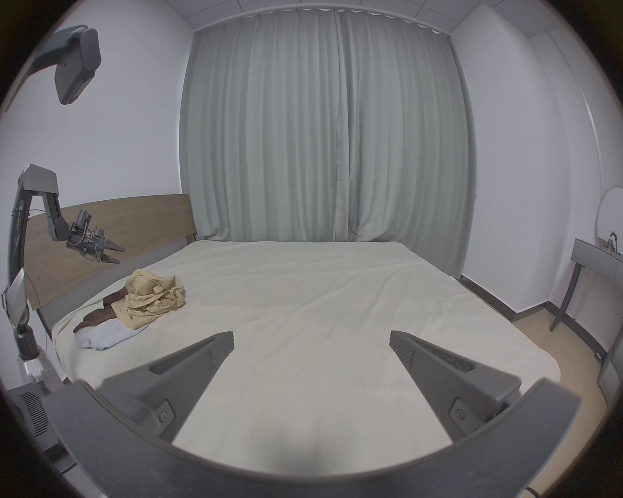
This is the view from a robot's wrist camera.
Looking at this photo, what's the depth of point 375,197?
That's 132.6 centimetres.
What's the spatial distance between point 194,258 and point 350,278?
Estimated: 103.6 centimetres.
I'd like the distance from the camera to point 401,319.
Looks like 49.1 centimetres.
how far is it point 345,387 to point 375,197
That's roughly 134.5 centimetres.
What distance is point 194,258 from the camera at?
That's 103.8 centimetres.
